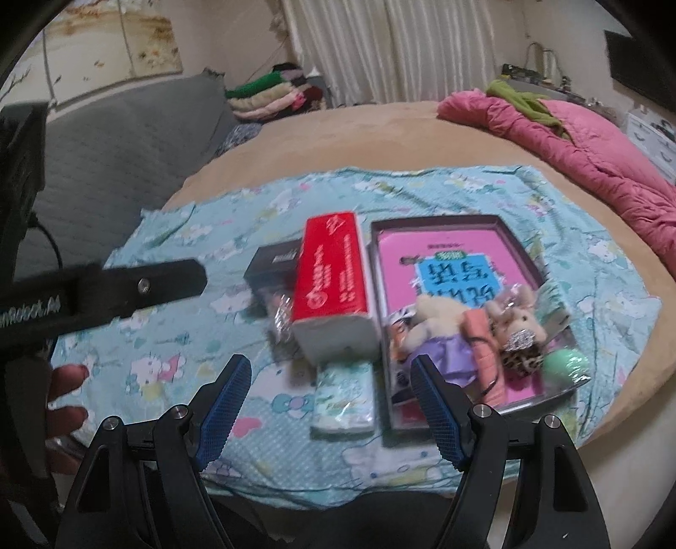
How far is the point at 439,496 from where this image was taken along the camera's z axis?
17.7 centimetres

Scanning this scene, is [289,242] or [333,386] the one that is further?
[289,242]

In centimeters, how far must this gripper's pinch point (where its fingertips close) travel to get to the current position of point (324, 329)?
10.1

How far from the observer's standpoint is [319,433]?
0.226 metres

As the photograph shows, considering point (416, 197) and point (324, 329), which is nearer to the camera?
point (324, 329)

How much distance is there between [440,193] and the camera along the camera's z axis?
0.495 metres

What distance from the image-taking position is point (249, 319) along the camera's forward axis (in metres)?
0.353

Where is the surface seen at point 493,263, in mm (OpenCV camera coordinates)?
(235, -37, 330)

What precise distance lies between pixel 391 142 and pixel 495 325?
29.95 inches

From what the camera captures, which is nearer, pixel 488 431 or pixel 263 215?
pixel 488 431

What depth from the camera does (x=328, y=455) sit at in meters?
0.213

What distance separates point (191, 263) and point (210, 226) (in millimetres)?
538

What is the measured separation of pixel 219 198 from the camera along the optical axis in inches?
26.70

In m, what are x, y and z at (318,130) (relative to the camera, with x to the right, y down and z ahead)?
(-0.069, -0.731, 1.042)

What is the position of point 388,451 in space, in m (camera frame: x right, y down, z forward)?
(0.050, 0.148, 0.201)

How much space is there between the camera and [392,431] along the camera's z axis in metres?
0.211

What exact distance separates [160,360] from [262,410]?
0.195 m

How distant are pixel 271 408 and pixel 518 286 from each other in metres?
0.303

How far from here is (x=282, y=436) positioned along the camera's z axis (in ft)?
0.756

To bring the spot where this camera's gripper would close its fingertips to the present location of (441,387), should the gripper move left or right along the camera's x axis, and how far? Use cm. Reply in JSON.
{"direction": "right", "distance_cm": 4.1}

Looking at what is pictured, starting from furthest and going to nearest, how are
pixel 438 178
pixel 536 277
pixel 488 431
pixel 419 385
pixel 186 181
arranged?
1. pixel 186 181
2. pixel 438 178
3. pixel 536 277
4. pixel 419 385
5. pixel 488 431

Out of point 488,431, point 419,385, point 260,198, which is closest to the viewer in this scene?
point 488,431

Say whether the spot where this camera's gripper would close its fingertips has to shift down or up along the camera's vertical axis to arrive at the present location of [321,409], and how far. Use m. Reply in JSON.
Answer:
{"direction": "down", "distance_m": 0.076}

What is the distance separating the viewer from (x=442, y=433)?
0.076 meters

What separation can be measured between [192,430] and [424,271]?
332 mm

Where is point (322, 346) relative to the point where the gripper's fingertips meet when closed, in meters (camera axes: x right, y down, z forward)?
(-0.011, 0.019, 0.119)

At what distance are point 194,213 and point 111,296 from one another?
70.5 cm
